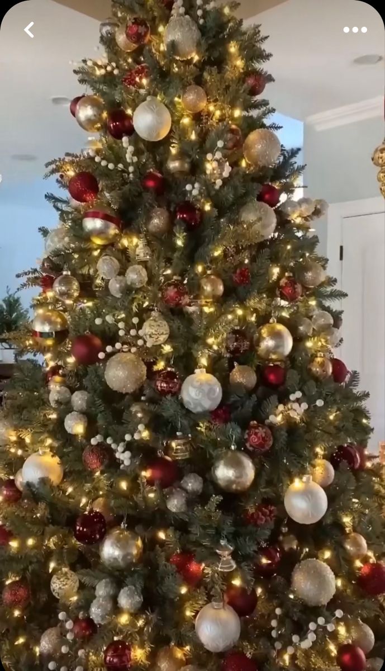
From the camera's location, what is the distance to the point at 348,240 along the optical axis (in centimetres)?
294

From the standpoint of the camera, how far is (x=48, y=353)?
4.32ft

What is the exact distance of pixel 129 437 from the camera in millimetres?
1097

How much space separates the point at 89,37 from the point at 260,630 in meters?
2.05

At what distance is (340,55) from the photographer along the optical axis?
7.37 ft

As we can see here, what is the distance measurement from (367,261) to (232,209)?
185cm

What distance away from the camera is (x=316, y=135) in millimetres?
2979

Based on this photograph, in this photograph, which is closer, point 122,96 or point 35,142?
point 122,96

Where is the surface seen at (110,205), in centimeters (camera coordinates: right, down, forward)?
(-18, -29, 123)

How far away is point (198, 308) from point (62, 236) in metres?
0.40

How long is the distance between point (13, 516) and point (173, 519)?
0.33m

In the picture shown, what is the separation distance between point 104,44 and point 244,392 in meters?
0.91

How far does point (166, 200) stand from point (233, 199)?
0.16 meters

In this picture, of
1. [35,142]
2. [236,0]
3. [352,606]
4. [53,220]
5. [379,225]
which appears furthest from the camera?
[53,220]

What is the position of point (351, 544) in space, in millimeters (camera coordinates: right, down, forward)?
(329, 433, 1153)

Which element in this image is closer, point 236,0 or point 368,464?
point 368,464

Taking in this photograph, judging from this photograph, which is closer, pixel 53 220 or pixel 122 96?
pixel 122 96

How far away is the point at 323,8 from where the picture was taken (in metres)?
1.94

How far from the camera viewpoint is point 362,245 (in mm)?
2887

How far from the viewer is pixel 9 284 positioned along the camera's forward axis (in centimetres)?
563

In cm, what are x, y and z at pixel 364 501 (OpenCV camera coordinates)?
(37, 36, 119)

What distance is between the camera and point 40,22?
6.49 ft

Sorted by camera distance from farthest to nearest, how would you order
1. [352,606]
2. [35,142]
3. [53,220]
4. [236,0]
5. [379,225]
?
[53,220] > [35,142] > [379,225] > [236,0] > [352,606]
